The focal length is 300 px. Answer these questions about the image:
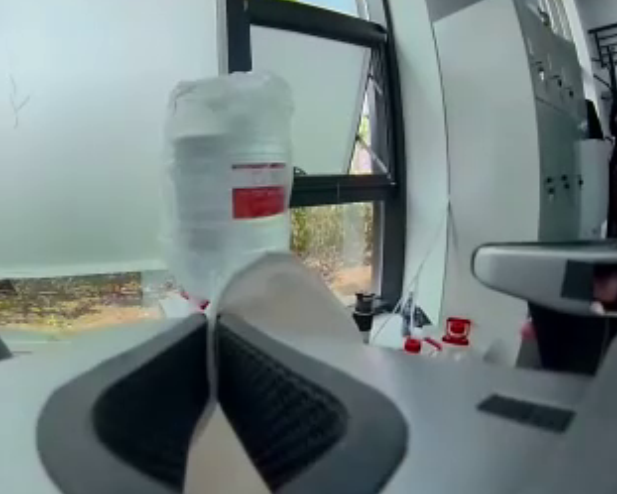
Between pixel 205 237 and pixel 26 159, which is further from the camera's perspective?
pixel 26 159

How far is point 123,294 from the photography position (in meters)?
1.06

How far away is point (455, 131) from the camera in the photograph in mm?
1306

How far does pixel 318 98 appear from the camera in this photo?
1.32m

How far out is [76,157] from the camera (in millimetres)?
801

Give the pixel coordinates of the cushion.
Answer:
[278,288]

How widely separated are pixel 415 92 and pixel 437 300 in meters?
1.01

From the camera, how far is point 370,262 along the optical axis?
184.7 centimetres

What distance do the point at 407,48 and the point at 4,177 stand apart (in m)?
1.90

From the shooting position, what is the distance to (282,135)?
544 mm

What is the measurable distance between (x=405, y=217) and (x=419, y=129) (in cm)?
44.4

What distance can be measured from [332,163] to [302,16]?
0.71 metres

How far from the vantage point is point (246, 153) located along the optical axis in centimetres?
49.0

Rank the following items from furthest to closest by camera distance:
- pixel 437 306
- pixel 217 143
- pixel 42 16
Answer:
pixel 437 306 > pixel 42 16 > pixel 217 143

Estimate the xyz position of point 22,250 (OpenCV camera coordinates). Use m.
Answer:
(-0.993, 0.080, 0.769)

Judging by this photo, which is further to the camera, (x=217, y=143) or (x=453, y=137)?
(x=453, y=137)

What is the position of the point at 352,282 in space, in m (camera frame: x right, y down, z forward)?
(0.247, 0.203, 1.808)

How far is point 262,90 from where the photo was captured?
0.48m
